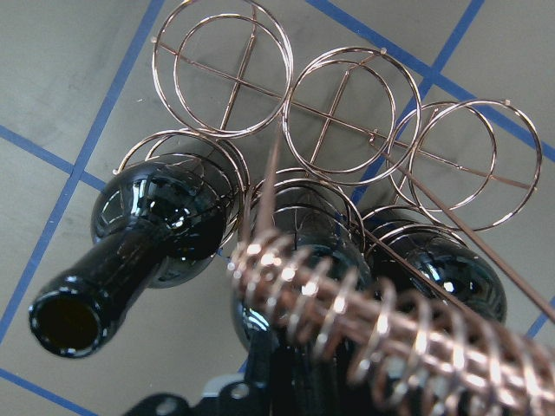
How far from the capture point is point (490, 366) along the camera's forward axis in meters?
0.104

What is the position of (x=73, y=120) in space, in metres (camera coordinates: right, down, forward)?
(-0.191, -0.078, 0.364)

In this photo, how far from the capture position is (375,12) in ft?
1.125

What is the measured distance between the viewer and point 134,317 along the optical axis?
41.0 centimetres

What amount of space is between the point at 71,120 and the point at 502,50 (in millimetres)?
390

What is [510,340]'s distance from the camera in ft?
0.581

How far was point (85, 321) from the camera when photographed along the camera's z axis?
0.132 m

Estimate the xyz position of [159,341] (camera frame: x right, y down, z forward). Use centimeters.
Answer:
(-12.8, 14.1, 41.6)

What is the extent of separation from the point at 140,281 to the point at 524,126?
36.0 cm

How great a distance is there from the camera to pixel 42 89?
1.174ft

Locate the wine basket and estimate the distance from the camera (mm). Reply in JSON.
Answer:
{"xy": [331, 112], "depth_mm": 361}

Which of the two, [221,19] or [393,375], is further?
[221,19]

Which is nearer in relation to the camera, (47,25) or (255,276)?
(255,276)

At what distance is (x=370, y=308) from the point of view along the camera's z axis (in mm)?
116

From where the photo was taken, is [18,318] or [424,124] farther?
[18,318]

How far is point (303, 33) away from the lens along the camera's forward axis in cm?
34.7

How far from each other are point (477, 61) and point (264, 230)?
0.875 feet

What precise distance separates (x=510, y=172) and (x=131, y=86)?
1.172 feet
